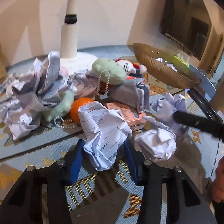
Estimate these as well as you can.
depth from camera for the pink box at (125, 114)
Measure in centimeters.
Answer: 15.0 cm
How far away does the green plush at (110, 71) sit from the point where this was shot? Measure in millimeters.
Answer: 123 mm
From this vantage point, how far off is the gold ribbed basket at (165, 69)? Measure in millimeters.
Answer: 221 mm
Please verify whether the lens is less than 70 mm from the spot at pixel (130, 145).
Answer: No
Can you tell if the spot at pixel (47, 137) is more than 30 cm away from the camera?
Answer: No
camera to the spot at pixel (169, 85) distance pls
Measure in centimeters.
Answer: 27.8 cm
